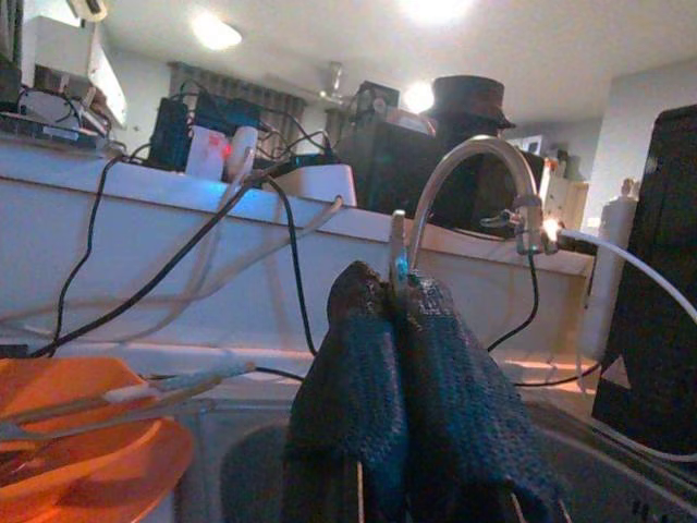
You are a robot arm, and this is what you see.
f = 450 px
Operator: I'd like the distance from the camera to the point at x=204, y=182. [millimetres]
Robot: 469 millimetres
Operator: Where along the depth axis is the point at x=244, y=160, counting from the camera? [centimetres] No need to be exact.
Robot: 49 centimetres
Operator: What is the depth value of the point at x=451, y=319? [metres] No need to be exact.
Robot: 0.07 metres
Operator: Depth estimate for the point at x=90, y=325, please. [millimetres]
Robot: 408 millimetres
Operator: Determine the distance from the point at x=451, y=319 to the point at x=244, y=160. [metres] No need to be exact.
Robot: 0.46 metres
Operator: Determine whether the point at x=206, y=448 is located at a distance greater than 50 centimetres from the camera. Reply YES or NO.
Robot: NO
